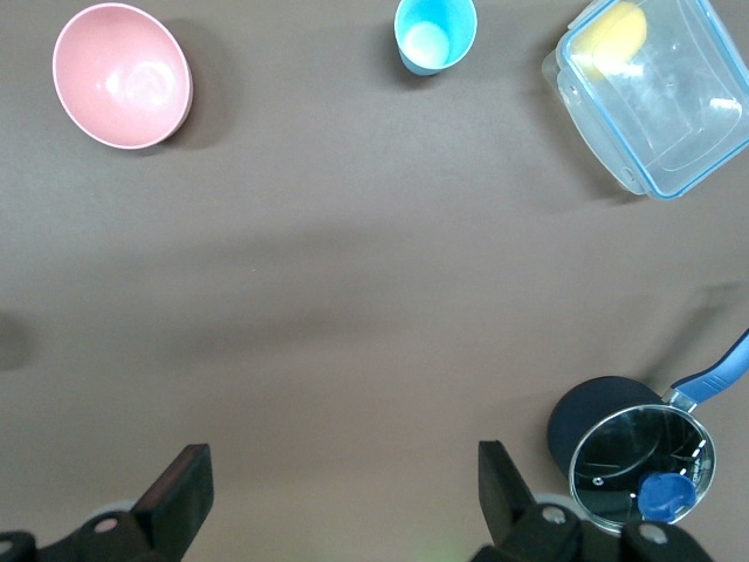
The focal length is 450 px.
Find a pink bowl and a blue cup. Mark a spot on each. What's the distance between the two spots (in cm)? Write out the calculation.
Pink bowl: pixel (121, 70), depth ~ 48.5 cm
Blue cup: pixel (435, 29), depth ~ 48.8 cm
Gap in the image plane ~ 34.4 cm
Depth gap = 48.8 - 48.5 = 0.3 cm
Straight-line distance = sqrt(gap in the image plane**2 + depth gap**2) = sqrt(34.4**2 + 0.3**2) = 34.4 cm
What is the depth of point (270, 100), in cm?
50.6
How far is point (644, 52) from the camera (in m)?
0.449
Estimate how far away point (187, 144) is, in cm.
51.6
